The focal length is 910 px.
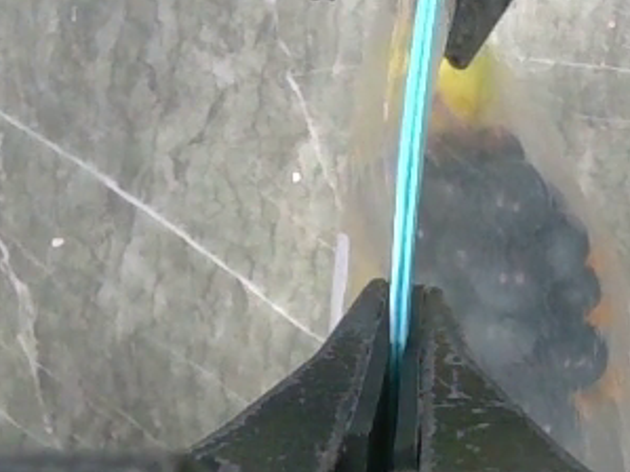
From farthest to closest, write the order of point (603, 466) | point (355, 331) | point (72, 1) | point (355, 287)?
point (72, 1)
point (355, 287)
point (603, 466)
point (355, 331)

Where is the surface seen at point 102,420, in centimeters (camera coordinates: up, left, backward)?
(-7.7, 8.8, -40.4)

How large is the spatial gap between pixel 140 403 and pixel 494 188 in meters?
0.175

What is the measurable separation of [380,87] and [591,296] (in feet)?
0.419

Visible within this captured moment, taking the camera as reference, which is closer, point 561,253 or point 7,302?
point 561,253

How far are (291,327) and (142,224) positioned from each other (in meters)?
0.081

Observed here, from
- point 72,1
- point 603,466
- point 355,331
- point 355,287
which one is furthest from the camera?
point 72,1

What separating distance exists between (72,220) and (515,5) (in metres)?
0.216

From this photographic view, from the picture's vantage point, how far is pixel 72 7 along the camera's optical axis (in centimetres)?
43.0

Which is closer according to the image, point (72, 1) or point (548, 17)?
point (548, 17)

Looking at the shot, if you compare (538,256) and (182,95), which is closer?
(538,256)

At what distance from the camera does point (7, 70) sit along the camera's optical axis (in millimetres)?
432

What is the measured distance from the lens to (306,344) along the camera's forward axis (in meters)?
0.391

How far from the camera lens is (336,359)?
10.8cm

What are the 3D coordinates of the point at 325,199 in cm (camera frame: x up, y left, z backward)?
(1.6, -0.6, -39.6)

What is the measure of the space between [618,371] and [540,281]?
0.160ft

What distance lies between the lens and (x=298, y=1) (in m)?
0.409

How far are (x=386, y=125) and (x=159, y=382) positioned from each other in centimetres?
14.6

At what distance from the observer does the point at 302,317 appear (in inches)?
15.44

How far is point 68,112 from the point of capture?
16.70 inches

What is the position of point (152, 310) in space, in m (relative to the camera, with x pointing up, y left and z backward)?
(-0.032, 0.067, -0.406)

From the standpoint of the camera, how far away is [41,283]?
417 mm

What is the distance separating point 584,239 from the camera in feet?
1.221
